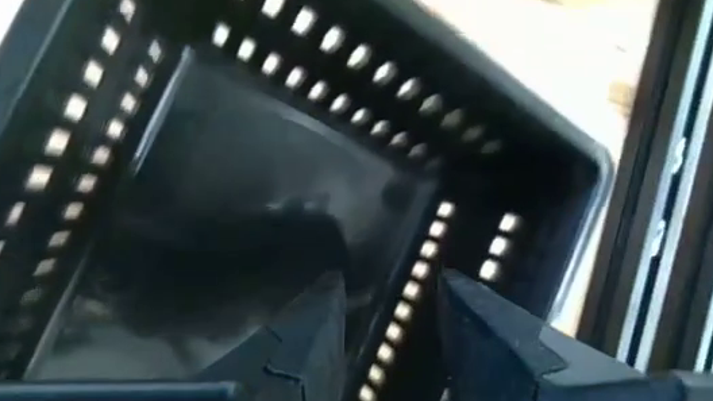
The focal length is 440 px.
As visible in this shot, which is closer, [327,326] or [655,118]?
[327,326]

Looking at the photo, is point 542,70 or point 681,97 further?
point 681,97

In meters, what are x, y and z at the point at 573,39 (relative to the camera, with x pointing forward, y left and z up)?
(0.198, -0.097, 0.072)

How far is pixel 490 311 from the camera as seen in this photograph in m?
0.080

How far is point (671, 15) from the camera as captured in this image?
0.222 metres

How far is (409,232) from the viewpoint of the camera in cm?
18.2

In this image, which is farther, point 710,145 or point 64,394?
point 710,145

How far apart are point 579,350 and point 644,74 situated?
20.5 cm

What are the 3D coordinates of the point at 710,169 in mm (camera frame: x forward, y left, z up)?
(227, -183, 16)

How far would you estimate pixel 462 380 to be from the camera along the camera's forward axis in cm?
8.7

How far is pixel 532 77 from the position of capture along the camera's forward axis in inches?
7.44

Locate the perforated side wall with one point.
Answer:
(419, 282)

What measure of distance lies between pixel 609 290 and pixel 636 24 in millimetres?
129

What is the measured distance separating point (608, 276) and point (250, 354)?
8.11 inches

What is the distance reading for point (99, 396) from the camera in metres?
0.034

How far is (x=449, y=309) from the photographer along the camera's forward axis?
9.4 centimetres

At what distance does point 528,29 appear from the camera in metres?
0.187

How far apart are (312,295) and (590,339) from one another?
18.1cm
